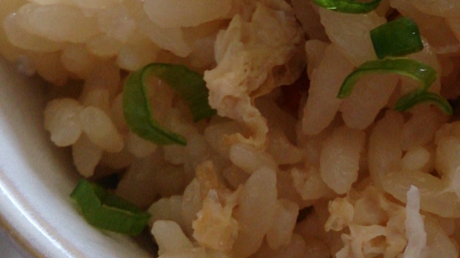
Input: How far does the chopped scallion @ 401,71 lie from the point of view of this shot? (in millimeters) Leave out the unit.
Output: 183
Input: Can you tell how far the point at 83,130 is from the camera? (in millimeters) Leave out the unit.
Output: 198
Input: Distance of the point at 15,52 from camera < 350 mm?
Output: Yes.
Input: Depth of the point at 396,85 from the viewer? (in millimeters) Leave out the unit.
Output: 189
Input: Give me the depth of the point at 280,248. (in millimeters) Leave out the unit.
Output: 190
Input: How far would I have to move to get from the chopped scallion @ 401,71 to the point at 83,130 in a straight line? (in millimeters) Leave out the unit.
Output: 43
